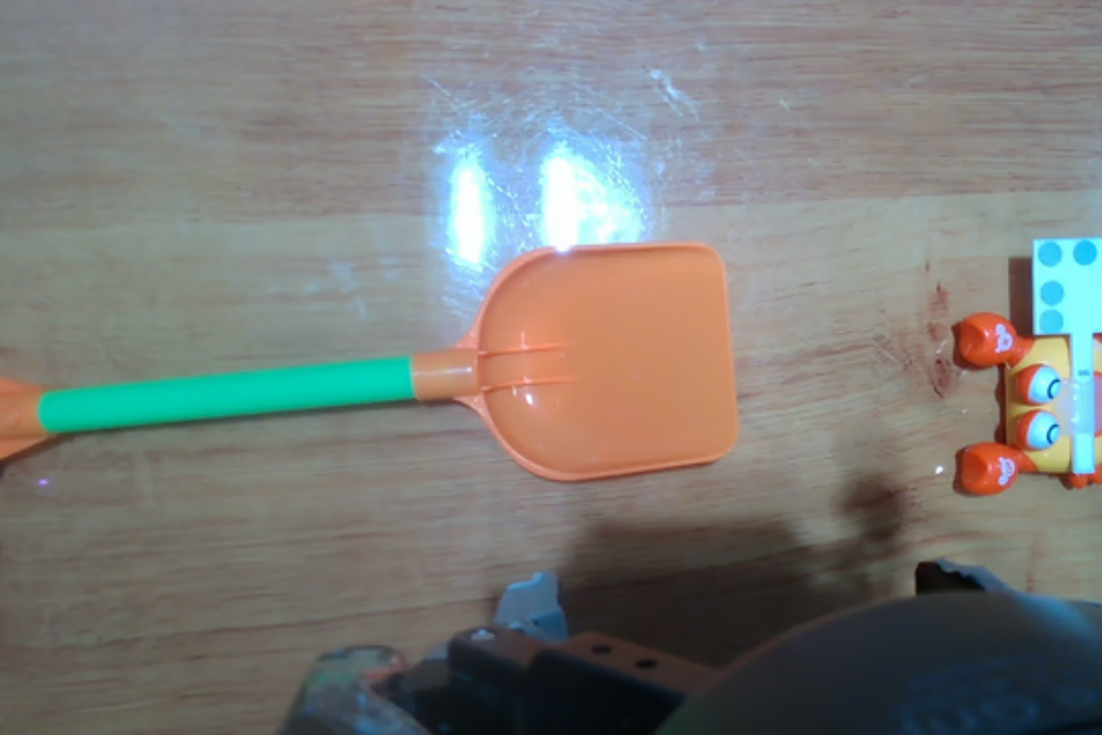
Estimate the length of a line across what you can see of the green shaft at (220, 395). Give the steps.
Physical size ≈ 16.6 cm
Edge pixels: (39, 413), (410, 377)
Size in the image = √((410 - 39)² + (413 - 377)²) = 373 px
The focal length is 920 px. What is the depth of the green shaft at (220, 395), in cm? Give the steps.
Distance = focal length · physical size / size in the image = 920 · 16.6 / 373 = 40.9 cm
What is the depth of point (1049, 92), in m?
0.42
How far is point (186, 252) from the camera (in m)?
0.43
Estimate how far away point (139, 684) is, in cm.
43.3
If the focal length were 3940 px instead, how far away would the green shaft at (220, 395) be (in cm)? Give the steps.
Distance = focal length · physical size / size in the image = 3940 · 16.6 / 373 = 175.3 cm
